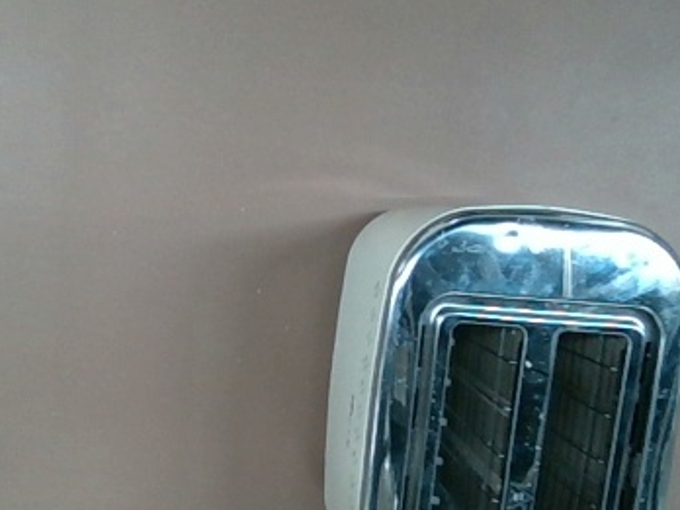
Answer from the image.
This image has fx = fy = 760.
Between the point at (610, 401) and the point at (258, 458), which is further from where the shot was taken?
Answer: the point at (258, 458)
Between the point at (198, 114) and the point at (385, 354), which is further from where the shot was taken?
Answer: the point at (198, 114)
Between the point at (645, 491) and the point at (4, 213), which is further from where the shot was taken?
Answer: the point at (4, 213)
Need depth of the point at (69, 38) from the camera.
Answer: about 20.1 inches
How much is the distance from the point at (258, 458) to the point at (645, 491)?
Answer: about 10.4 inches
